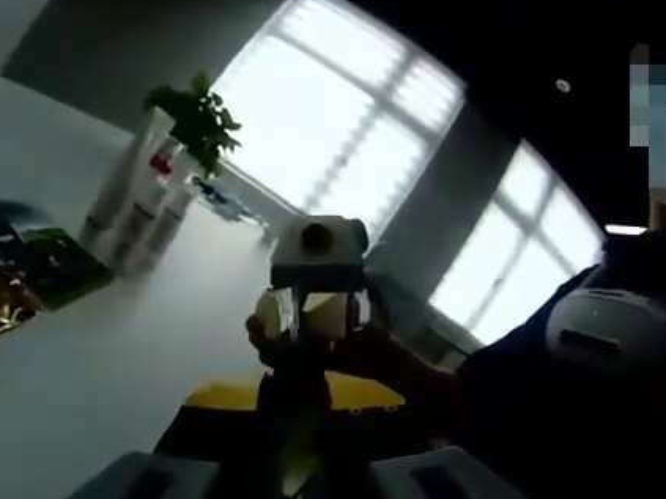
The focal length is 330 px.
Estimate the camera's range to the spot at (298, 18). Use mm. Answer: 2221 millimetres
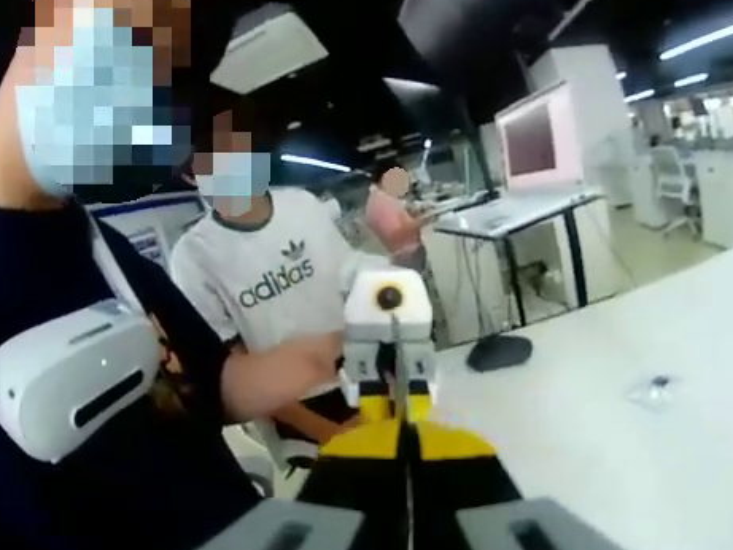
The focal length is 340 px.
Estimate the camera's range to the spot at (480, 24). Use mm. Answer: 554 millimetres
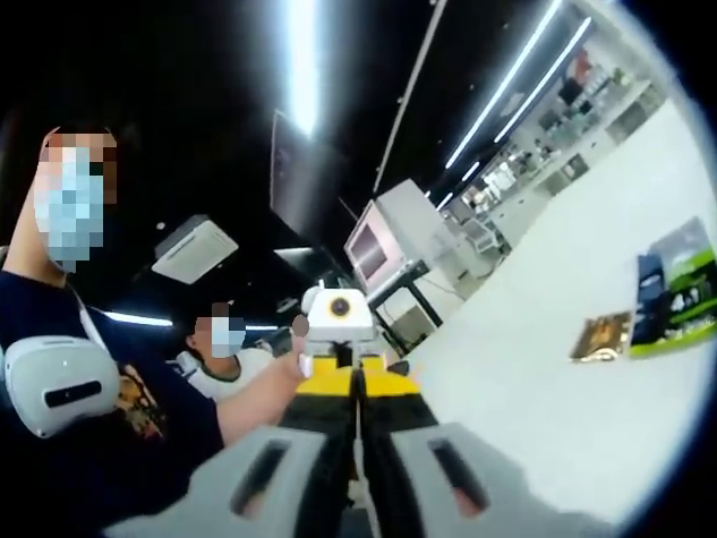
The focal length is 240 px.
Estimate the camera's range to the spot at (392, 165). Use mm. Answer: 3946 millimetres
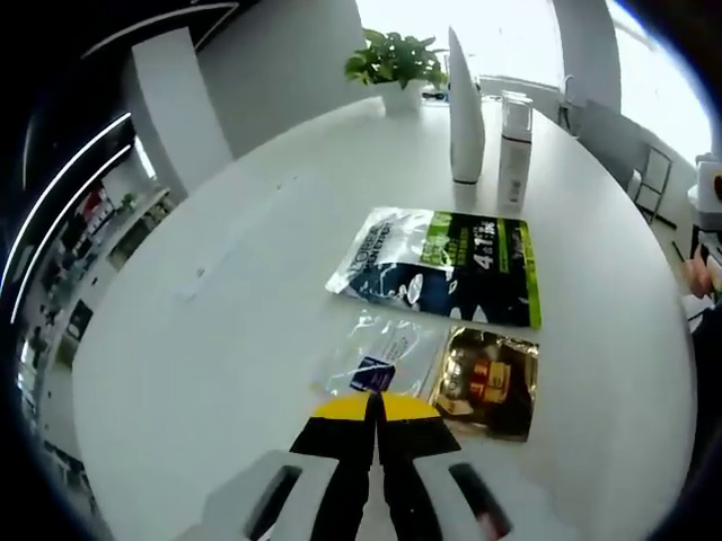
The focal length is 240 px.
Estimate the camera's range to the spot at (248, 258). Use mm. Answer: 244 millimetres
